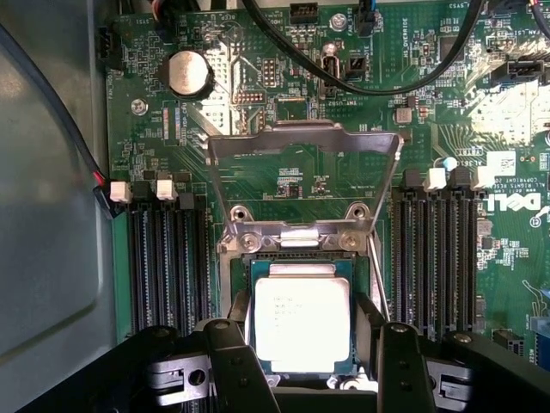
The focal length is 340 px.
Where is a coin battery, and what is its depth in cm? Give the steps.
Pixel: (190, 72)
Edge pixels: (191, 51), (191, 100)
Size in pixels = 100 - 51 = 49 px
True size ≈ 2.2 cm
Depth = focal length * true size / size in pixels = 340 * 2.2 / 49 = 15.3 cm
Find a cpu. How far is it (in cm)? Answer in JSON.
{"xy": [302, 323], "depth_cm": 14.3}
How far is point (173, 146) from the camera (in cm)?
16.2
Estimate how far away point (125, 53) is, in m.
0.161
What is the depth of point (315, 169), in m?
0.159
